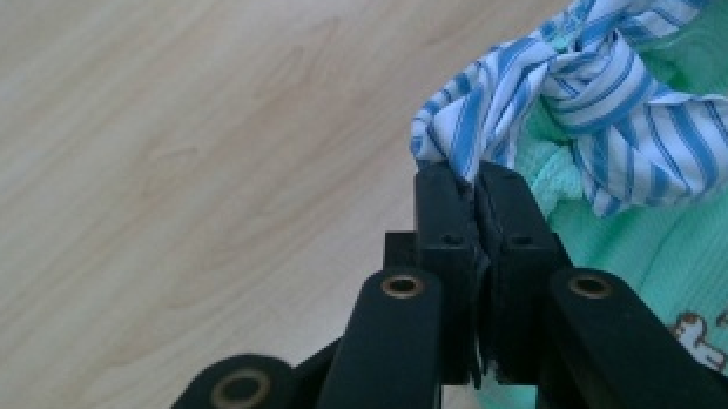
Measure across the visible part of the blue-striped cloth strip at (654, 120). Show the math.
Physical size ≈ 5.2 cm
Opposite edges: (566, 8), (709, 191)
Apparent size = √((709 − 566)² + (191 − 8)²) = 232 px
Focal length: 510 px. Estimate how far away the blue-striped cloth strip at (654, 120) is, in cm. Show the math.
Depth = focal length × physical size ÷ apparent size = 510 × 5.2 ÷ 232 = 11.4 cm
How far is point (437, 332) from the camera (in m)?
0.06
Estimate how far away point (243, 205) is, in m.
0.23
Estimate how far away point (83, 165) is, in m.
0.24
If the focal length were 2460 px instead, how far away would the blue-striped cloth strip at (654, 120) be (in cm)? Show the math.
Depth = focal length × physical size ÷ apparent size = 2460 × 5.2 ÷ 232 = 55.1 cm
